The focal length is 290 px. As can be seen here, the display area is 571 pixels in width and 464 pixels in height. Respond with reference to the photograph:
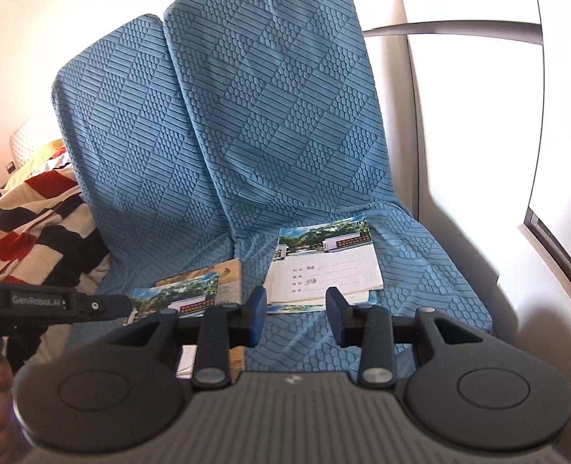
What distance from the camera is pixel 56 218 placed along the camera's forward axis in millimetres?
559

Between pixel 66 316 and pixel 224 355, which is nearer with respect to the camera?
pixel 224 355

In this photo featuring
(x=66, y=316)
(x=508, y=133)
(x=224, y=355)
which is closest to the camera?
(x=224, y=355)

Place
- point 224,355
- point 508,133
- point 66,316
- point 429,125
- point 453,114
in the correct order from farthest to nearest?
point 429,125 > point 453,114 > point 508,133 > point 66,316 > point 224,355

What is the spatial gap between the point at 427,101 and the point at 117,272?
79.9cm

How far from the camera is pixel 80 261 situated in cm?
55.8

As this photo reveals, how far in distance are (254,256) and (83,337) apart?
41.0 cm

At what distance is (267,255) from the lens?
0.540 m

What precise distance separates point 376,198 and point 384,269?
0.192 metres

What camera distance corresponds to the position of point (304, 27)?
41.6 cm

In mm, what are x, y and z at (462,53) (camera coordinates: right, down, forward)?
(260, -264, 298)

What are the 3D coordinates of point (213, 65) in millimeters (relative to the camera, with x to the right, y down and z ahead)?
(-133, -300, 440)

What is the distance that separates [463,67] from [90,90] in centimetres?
72.4

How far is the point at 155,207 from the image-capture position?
0.603 metres

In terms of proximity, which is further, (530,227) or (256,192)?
(256,192)

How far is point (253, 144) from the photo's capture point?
20.45 inches

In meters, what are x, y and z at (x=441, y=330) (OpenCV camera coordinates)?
(0.049, 0.031, 0.076)

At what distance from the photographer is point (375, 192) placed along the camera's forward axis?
22.44 inches

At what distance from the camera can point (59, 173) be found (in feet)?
2.118

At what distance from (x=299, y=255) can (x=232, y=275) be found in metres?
0.125

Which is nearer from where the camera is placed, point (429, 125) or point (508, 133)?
point (508, 133)

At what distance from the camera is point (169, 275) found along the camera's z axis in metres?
0.562

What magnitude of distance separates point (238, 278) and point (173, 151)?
289 mm
